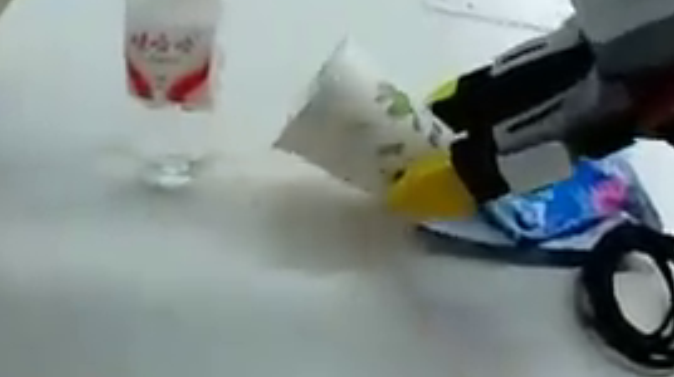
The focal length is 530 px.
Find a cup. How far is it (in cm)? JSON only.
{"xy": [360, 129], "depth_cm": 24.8}
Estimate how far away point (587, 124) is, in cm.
19.6
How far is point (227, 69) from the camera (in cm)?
41.3
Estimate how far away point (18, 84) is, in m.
0.36
